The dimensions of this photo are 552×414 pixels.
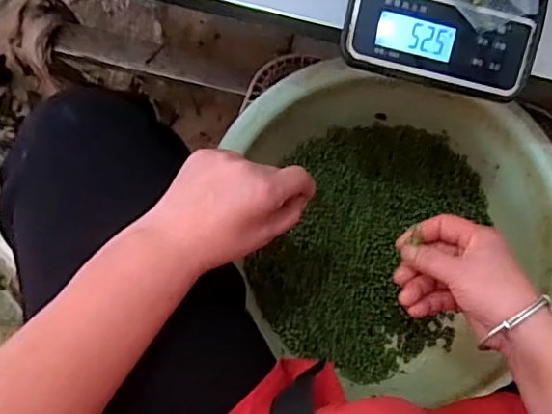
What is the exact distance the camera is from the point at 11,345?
1.135 feet

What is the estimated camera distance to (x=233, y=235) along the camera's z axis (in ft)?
1.300

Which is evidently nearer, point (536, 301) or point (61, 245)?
point (536, 301)

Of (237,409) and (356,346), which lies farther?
(356,346)

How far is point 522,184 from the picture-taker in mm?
592

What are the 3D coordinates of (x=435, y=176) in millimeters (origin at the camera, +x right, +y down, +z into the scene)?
(194, -36, 660)

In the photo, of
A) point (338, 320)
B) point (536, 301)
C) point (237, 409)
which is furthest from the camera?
point (338, 320)

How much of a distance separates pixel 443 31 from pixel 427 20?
15 millimetres

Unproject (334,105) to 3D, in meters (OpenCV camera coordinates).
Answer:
(0.071, -0.115, 0.660)

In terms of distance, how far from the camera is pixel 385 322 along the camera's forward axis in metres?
0.651

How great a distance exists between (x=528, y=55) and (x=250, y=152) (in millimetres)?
295

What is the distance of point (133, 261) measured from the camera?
37.2 centimetres

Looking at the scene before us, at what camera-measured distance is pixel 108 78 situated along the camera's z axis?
36.58 inches

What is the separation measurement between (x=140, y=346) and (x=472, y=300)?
22.7 centimetres

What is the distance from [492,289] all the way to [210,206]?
203mm

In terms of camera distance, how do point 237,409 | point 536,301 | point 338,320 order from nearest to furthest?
point 536,301
point 237,409
point 338,320

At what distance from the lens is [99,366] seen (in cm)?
34.4

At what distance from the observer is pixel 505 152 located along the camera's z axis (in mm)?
604

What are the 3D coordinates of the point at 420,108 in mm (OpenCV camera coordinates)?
(172, -114, 654)

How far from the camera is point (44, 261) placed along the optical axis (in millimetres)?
426

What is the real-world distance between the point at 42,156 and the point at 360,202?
1.152ft

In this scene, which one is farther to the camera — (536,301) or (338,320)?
(338,320)

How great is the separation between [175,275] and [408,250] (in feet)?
0.570
